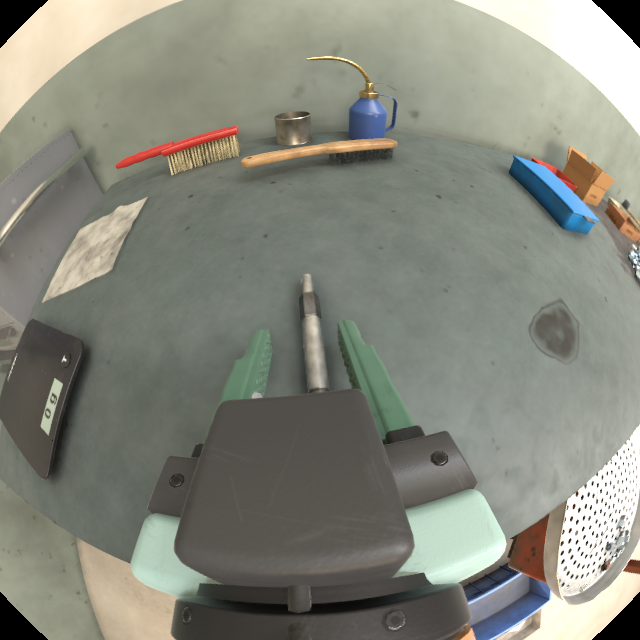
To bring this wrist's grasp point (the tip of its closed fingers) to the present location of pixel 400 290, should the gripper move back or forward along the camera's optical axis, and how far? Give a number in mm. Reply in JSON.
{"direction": "forward", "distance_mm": 56}

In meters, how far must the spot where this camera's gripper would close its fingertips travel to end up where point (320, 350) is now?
0.02

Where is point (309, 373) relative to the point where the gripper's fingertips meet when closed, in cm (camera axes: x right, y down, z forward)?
(0.3, 2.6, 0.4)

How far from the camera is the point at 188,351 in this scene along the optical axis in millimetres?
198

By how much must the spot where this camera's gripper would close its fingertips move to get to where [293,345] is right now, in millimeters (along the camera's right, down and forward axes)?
(-11, 9, 31)

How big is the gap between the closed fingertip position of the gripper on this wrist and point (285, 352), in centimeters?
3.6

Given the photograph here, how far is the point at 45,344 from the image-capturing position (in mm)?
183

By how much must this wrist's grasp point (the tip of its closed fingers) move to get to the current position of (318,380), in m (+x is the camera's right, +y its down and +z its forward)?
(0.010, 0.030, 0.000)

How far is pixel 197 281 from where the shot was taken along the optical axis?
0.784 feet

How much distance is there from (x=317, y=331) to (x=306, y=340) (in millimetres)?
11

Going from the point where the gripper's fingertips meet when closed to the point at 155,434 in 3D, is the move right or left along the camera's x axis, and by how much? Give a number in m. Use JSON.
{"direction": "left", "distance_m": 0.123}

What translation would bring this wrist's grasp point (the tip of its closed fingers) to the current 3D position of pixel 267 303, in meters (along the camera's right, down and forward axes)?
(-0.036, -0.026, 0.053)

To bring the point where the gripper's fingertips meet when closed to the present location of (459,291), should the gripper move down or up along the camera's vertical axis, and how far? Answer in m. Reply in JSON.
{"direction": "up", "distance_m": 0.039}

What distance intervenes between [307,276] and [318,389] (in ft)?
0.33

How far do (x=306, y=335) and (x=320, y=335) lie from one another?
0.01 m

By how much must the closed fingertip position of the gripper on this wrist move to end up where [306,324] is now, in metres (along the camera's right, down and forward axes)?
(0.000, -0.008, 0.023)

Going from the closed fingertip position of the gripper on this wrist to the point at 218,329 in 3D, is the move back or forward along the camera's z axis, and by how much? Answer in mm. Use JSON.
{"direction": "forward", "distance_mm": 41}

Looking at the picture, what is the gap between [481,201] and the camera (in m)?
0.31

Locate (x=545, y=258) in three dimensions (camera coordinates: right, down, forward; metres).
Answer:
(0.321, -0.088, 0.251)

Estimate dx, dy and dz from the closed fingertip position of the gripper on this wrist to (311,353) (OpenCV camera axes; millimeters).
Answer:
(4, 13, 10)
